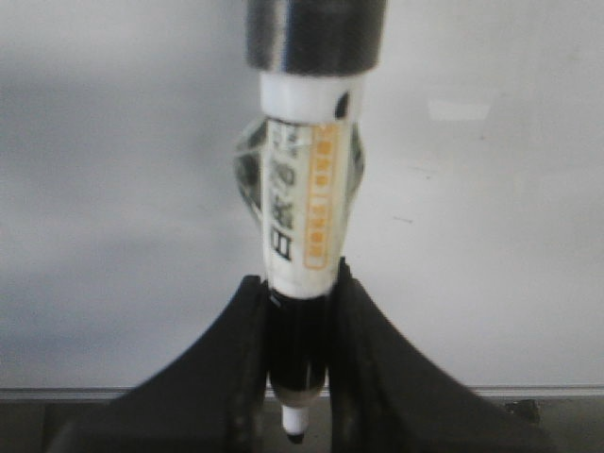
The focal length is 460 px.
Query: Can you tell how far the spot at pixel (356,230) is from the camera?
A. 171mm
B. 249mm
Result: A
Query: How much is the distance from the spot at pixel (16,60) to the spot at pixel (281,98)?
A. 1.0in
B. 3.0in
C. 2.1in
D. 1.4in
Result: B
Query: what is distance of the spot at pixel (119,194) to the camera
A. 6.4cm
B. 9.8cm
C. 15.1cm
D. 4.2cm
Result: C
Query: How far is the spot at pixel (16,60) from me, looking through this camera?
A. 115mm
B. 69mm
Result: A
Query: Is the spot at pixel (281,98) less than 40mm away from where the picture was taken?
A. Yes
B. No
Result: B
